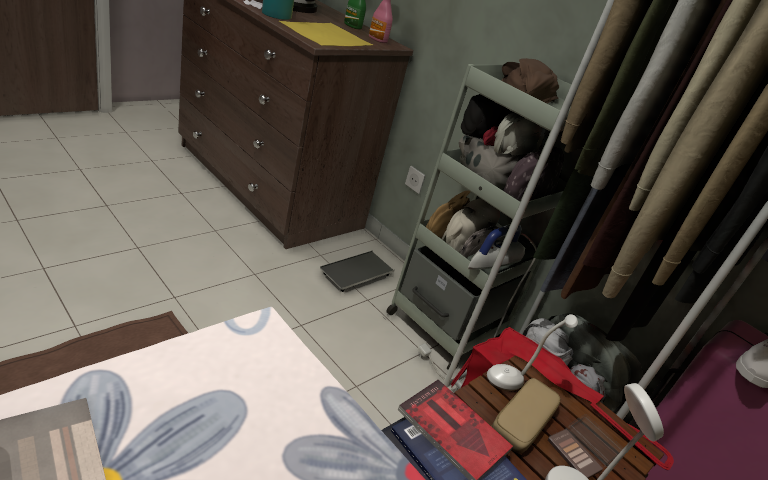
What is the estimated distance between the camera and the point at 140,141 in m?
2.622

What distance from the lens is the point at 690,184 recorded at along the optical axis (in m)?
1.035

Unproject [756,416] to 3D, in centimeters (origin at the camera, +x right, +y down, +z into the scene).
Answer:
(81.6, 38.7, 120.8)

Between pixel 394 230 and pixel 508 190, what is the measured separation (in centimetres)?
86.5

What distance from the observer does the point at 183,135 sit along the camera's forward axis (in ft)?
8.521

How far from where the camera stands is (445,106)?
199.1cm

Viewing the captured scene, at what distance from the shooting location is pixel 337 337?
1.844m

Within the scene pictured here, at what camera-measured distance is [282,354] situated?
0.753 metres

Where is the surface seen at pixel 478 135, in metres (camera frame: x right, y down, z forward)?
(0.276, -0.305, 1.611)

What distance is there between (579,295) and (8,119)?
2.546 m

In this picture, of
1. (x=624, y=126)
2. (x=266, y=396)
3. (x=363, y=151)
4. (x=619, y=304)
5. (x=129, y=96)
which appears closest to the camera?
(x=266, y=396)

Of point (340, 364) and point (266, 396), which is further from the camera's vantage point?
point (340, 364)

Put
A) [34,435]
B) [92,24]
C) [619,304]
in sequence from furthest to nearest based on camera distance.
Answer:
[92,24] → [619,304] → [34,435]

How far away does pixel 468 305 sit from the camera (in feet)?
5.588

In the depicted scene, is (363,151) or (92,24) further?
(92,24)

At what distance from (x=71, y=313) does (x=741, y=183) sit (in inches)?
69.50

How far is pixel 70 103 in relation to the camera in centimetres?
266.2

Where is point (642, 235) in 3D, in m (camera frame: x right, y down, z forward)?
(0.508, -0.009, 1.085)

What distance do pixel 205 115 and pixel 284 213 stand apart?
0.662m

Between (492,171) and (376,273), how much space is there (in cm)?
74.3

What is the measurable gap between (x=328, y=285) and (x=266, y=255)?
27.5 cm

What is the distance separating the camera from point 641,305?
1.243 meters

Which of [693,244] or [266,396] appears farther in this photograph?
[693,244]
